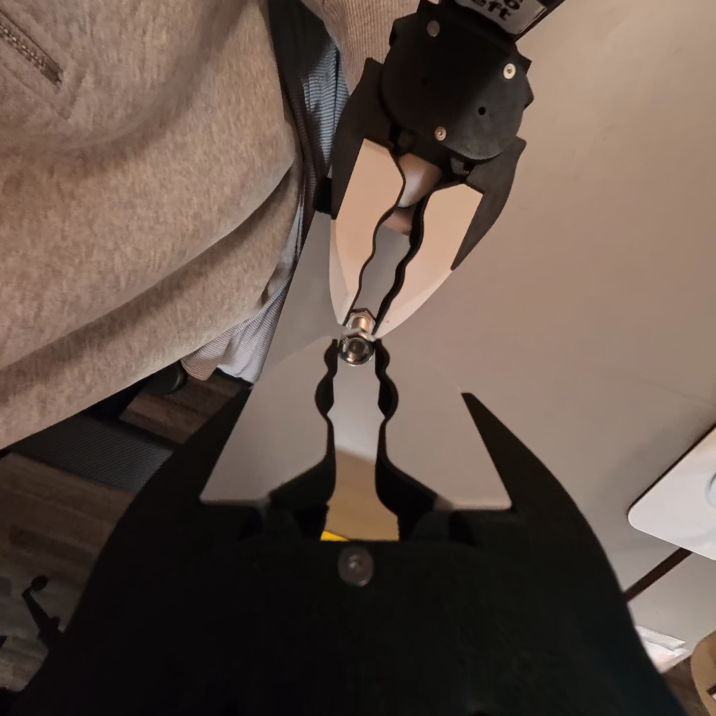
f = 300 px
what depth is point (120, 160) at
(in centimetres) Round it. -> 17
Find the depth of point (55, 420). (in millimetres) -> 170
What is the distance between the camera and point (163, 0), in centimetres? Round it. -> 15
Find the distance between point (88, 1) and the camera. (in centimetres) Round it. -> 13
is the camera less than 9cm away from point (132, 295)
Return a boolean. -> False
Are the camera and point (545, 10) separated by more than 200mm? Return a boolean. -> False
